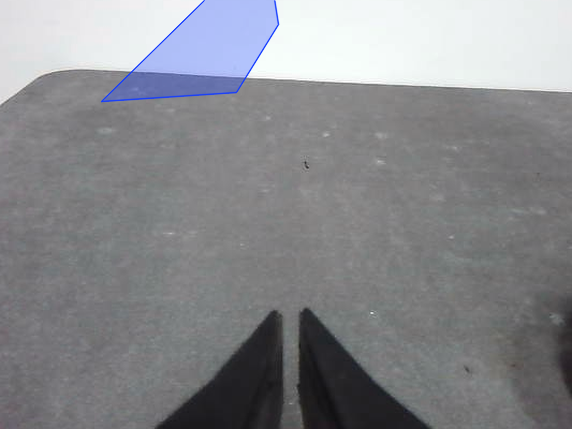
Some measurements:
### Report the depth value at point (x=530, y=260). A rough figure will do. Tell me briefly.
Roughly 15 inches from the viewpoint.

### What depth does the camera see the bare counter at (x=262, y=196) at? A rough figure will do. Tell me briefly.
I'd estimate 17 inches.

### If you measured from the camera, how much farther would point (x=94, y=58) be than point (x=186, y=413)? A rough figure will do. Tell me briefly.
I'd say 24 inches.

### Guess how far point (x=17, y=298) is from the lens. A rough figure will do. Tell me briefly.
12 inches.

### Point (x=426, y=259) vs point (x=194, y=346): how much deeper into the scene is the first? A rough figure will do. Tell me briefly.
3 inches, approximately.

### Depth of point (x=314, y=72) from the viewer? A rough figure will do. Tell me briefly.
It's about 28 inches away.

